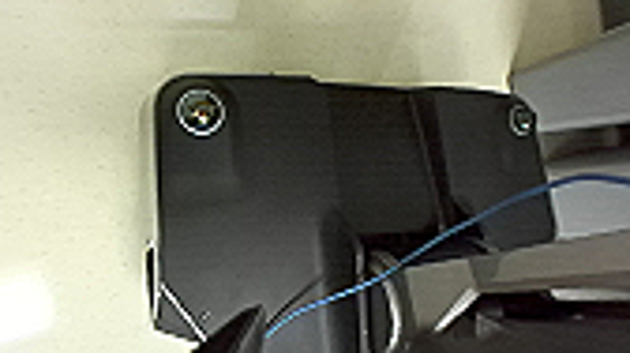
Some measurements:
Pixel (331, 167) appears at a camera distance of 45.6 centimeters.
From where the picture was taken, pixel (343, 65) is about 82.0 centimeters away.
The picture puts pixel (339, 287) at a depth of 41.9 centimeters.
